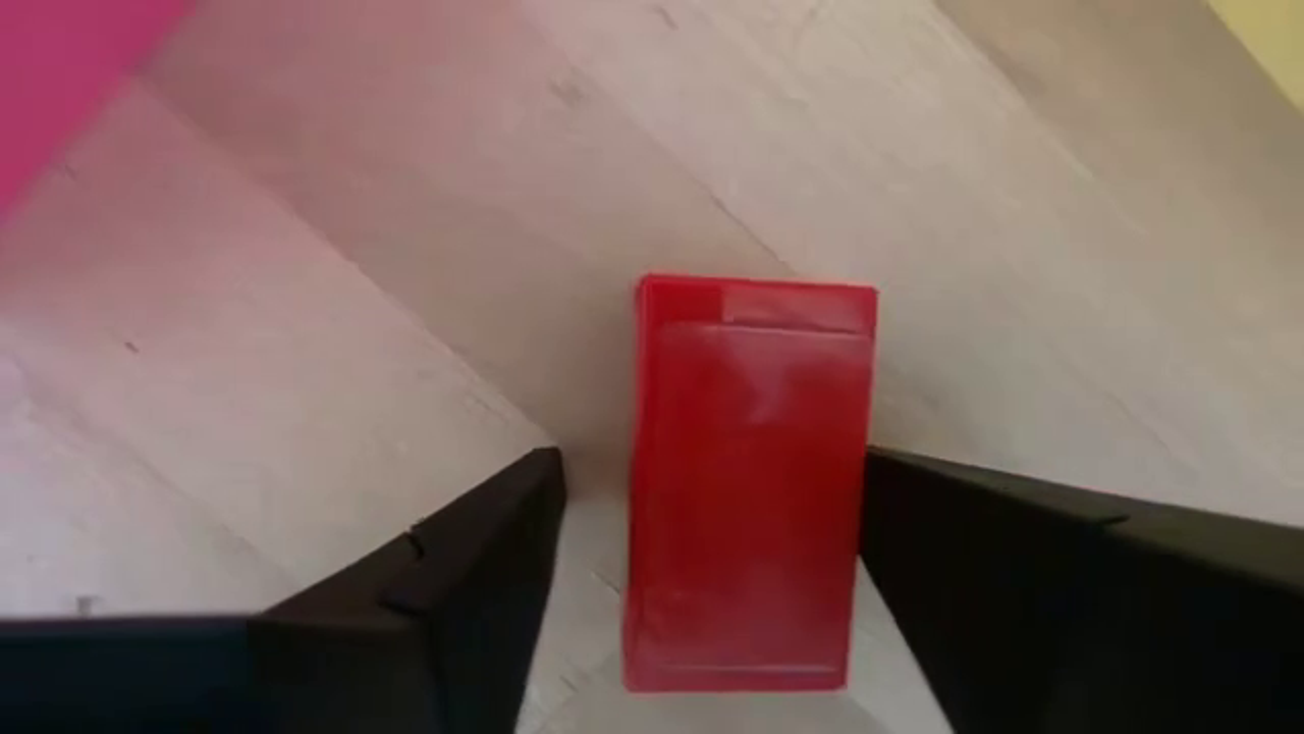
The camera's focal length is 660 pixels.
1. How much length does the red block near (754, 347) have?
It's 5.9 centimeters long.
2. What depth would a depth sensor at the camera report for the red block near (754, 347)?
It's roughly 9.1 centimeters from the lens.
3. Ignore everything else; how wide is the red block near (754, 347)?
3.3 centimeters or so.
